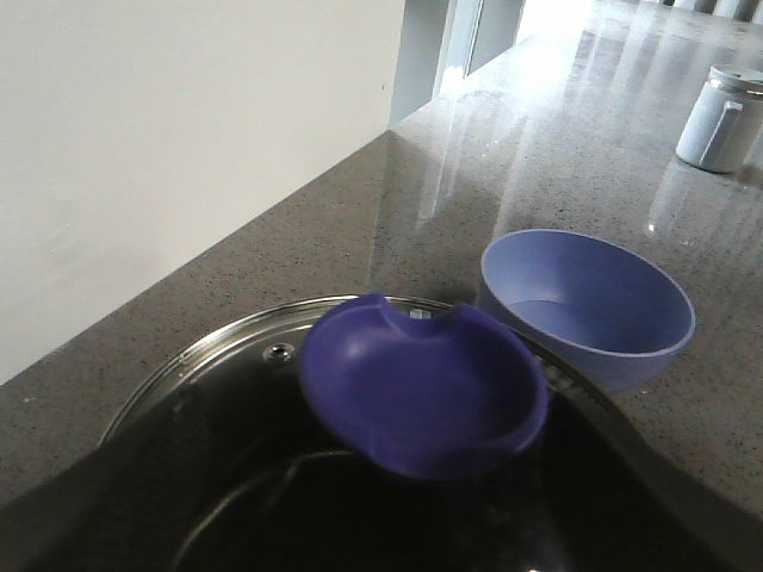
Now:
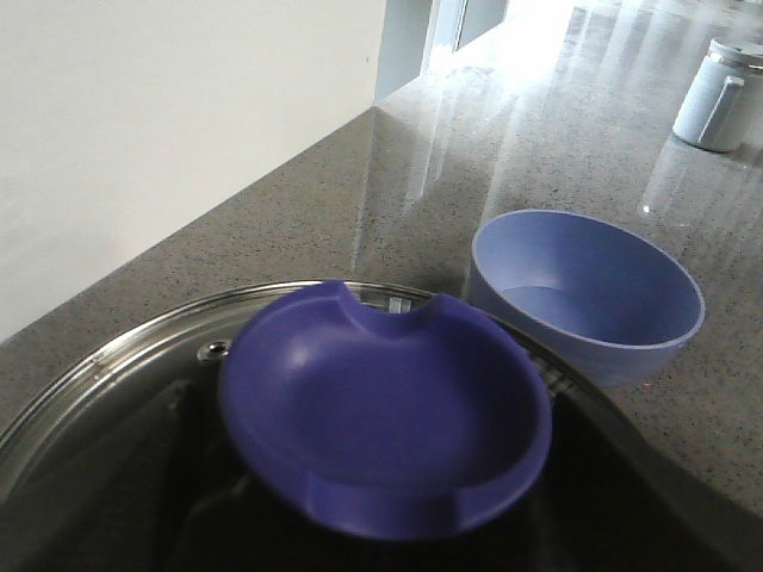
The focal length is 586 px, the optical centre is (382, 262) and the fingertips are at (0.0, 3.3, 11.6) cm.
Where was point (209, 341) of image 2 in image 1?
[270, 344]
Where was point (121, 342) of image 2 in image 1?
[198, 346]
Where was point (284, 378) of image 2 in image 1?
[343, 367]
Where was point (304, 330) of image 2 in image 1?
[355, 332]
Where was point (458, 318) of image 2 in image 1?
[474, 322]
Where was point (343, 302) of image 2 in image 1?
[384, 310]
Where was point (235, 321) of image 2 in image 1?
[290, 328]
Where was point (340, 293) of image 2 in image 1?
[381, 303]
